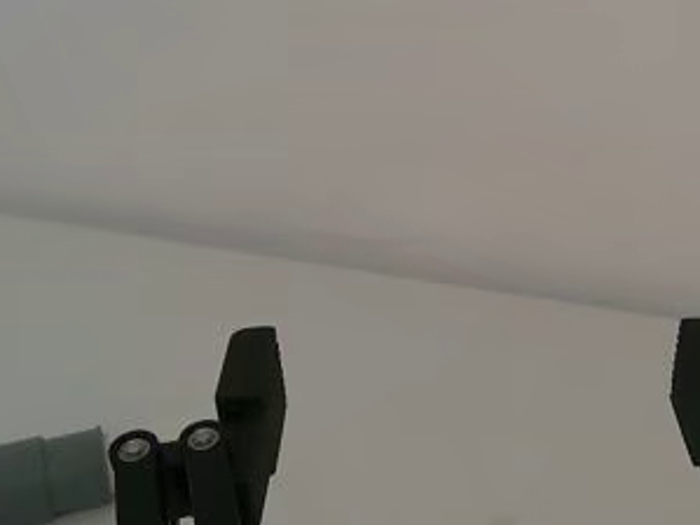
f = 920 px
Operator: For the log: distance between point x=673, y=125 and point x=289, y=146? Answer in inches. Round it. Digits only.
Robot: 7
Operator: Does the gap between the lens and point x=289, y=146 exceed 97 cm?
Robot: nope
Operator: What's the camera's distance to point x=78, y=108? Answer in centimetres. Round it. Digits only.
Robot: 49
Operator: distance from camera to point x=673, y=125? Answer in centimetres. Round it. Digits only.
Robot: 39
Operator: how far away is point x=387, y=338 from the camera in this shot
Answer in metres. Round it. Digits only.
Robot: 0.39
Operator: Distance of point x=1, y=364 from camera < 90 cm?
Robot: yep
